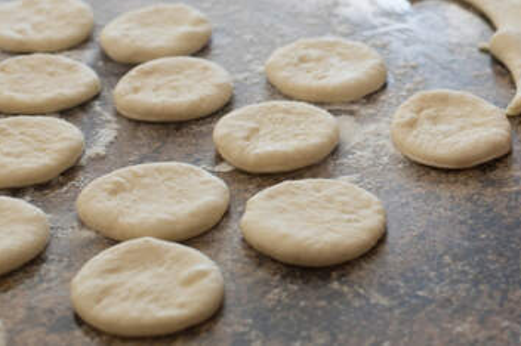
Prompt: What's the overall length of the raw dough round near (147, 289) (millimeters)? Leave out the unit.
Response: 75

